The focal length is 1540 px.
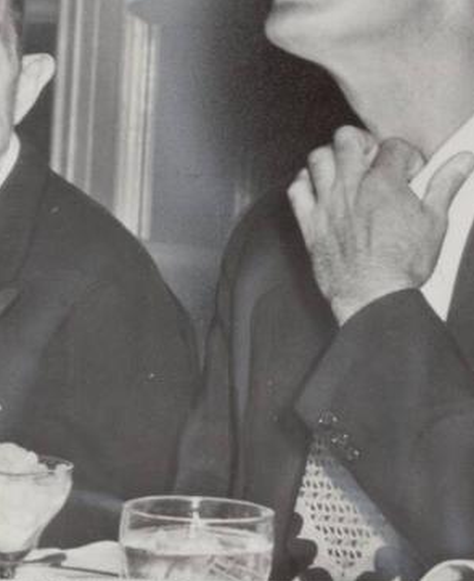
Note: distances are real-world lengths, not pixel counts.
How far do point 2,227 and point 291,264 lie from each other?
0.91ft

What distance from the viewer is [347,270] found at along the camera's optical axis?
1417 millimetres

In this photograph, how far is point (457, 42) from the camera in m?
1.43

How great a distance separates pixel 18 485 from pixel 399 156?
47 centimetres

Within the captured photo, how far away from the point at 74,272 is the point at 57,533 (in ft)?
0.81

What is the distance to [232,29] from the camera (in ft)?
4.71

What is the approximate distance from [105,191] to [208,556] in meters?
0.35

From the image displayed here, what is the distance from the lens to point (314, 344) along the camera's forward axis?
4.71 ft

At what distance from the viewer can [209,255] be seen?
56.8 inches

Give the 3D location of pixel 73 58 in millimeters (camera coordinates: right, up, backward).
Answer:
(-155, 219, -1443)

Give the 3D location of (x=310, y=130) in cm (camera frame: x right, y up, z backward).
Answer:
(7, 15, -144)

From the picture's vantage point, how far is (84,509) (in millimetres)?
1441

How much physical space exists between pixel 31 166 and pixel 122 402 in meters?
0.24

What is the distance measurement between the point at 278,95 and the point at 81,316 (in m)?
0.28

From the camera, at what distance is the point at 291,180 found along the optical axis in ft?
4.72

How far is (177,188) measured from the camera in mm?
1444

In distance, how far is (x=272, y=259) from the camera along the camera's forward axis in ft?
4.73

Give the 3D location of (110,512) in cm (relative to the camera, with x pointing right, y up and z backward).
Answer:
(-12, -21, -144)
